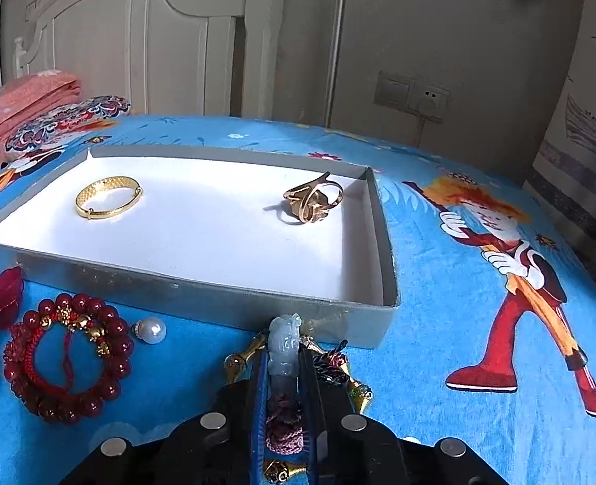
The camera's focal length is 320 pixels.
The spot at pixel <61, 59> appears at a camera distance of 92.8 centimetres.
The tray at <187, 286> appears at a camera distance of 14.1 centimetres.
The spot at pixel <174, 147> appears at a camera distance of 28.7 centimetres.
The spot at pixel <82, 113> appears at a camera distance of 62.2 centimetres.
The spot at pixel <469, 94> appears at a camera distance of 63.9 centimetres.
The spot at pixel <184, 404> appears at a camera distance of 12.1 centimetres.
